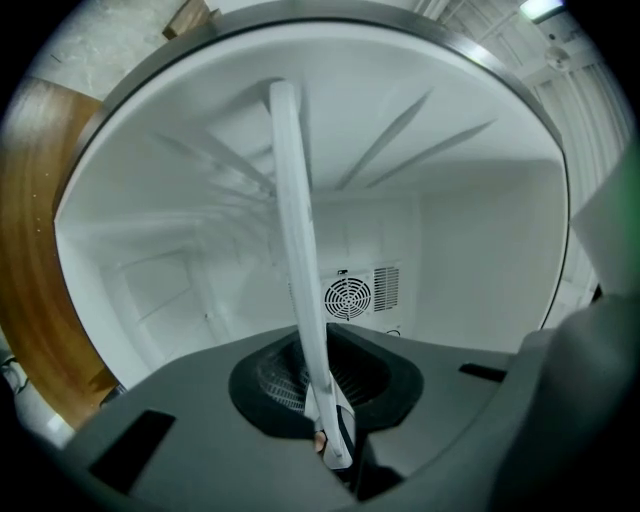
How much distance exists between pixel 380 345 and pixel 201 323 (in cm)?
29.3

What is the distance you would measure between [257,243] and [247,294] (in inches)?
3.70

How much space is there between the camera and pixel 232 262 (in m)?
0.23

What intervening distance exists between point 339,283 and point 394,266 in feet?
0.33

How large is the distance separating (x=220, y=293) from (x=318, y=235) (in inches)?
8.08

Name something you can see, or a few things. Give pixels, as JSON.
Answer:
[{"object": "shelf", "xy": [296, 229]}]

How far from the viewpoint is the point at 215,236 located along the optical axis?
0.22 meters

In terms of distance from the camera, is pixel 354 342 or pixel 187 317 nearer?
pixel 354 342

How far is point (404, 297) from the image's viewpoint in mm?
260

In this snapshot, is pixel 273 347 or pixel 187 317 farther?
pixel 187 317

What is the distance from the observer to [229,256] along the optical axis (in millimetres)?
230

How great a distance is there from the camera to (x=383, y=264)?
0.24 metres

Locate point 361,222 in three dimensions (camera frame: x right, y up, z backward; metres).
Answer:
(0.064, 0.050, -0.231)

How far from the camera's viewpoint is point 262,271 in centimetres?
24.0

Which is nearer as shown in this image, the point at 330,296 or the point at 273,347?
the point at 273,347

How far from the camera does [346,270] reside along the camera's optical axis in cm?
24.4

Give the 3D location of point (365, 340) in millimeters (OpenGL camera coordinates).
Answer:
(24, -48, -75)

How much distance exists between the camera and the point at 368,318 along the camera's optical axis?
265 mm
